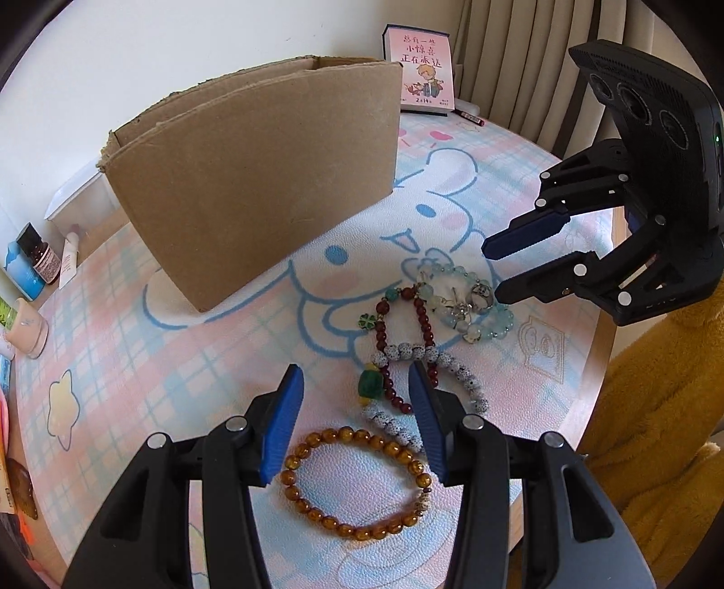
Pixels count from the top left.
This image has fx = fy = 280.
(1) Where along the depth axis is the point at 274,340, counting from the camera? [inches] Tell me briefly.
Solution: Looking through the camera, the point at 274,340 is about 5.9 in away.
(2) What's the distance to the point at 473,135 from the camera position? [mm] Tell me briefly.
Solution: Relative to the camera, the point at 473,135 sits at a depth of 325 mm.
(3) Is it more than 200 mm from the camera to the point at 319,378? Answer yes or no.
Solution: No
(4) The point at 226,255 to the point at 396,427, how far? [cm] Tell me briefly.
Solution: The estimated distance from the point at 396,427 to the point at 226,255 is 12.6 cm.
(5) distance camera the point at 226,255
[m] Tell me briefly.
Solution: Along the camera's viewing axis, the point at 226,255 is 0.141 m out.
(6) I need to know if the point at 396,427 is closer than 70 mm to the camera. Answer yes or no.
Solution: No
